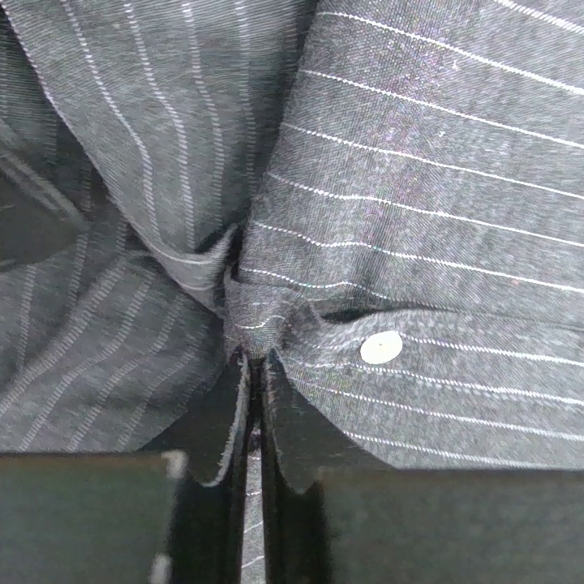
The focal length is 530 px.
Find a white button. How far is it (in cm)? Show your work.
Position in the image: (380, 349)
Opposite edges: (360, 354), (401, 341)
Apparent size = √((401 − 360)² + (354 − 341)²) = 43 px
Actual size ≈ 1.3 cm
Depth = focal length × actual size ÷ apparent size = 530 × 1.3 ÷ 43 = 16.0 cm
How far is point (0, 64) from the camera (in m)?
0.131
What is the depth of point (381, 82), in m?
0.137
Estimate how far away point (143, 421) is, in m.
0.158
